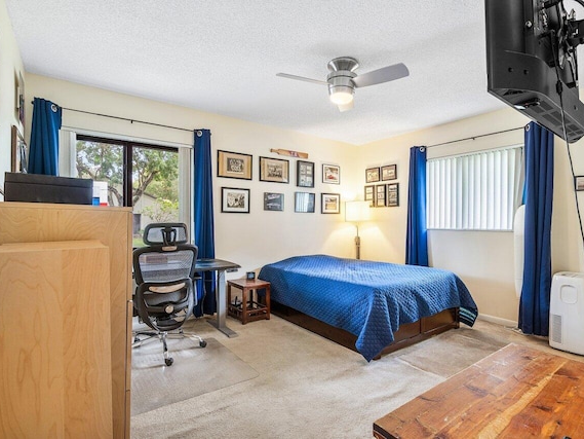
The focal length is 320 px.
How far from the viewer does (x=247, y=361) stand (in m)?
2.71

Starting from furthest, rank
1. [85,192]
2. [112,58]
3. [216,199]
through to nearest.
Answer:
1. [216,199]
2. [112,58]
3. [85,192]

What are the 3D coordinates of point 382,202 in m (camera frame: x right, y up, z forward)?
(1.45, 0.28, 5.03)

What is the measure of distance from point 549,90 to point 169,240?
2.61 metres

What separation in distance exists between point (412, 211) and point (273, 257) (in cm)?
208

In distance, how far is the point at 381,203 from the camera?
5048 millimetres

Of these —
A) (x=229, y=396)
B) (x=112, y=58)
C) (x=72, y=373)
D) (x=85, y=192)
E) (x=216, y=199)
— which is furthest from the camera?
(x=216, y=199)

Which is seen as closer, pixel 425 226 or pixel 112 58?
pixel 112 58

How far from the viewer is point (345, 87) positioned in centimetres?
266

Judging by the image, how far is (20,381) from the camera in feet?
3.15

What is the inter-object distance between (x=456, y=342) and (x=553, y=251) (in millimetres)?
1450

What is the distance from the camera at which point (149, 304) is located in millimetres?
2679

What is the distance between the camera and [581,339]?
2804 mm

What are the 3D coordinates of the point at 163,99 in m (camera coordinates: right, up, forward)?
(-1.46, 1.37, 3.64)

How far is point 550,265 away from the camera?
3.19 meters

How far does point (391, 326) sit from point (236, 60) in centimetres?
262

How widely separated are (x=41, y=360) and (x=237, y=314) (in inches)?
117

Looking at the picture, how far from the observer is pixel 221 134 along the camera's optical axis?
415 centimetres

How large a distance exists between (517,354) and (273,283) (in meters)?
2.93

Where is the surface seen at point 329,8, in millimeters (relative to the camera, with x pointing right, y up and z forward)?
(242, 1338, 2007)

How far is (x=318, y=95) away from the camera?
3354 millimetres

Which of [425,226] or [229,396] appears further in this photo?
[425,226]

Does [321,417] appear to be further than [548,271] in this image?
No
